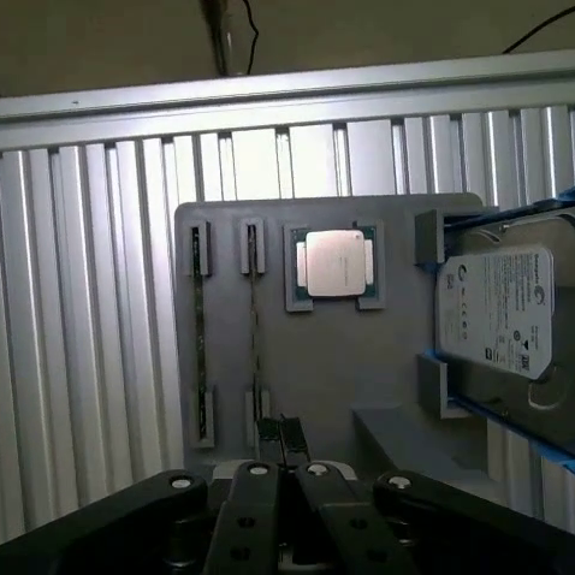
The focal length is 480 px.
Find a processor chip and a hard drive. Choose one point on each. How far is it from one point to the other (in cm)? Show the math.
Processor chip: pixel (336, 261), depth ≈ 30.3 cm
Hard drive: pixel (517, 324), depth ≈ 21.9 cm
Offset across the image ≈ 7.6 cm
Depth offset = 30.3 − 21.9 = 8.4 cm
Distance = √(offset across the image² + depth offset²) = √(7.6² + 8.4²) = 11.3 cm
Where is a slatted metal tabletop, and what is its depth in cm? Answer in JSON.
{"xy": [11, 357], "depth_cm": 33.0}
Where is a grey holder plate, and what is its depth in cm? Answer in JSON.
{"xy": [336, 395], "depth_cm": 31.9}
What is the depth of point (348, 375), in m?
0.319
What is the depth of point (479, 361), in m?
0.256
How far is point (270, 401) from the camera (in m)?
0.320
